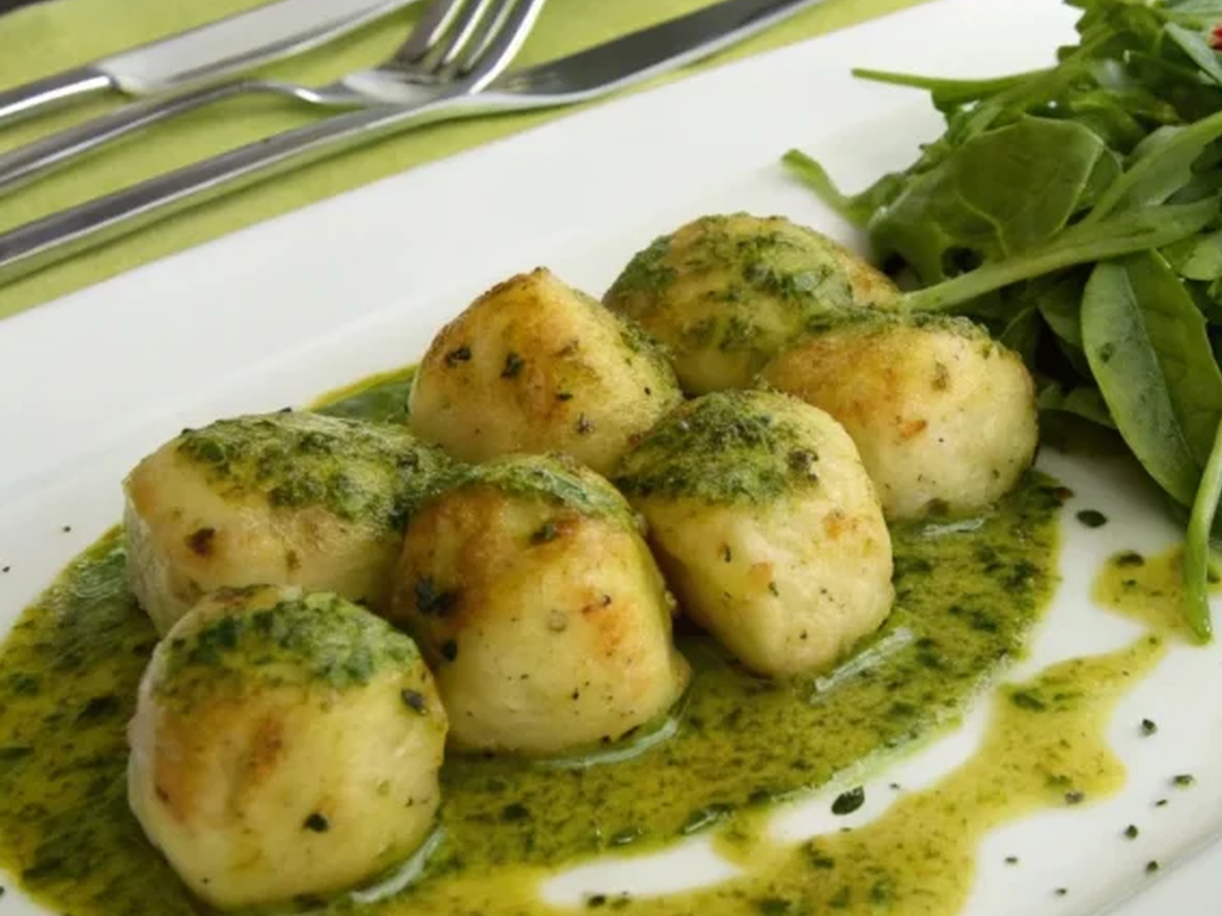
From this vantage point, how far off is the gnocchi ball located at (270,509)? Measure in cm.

44.1cm

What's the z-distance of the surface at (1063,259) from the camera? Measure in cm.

49.5cm

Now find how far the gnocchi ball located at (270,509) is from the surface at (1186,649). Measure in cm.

13.2cm

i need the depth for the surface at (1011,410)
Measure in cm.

47.9cm

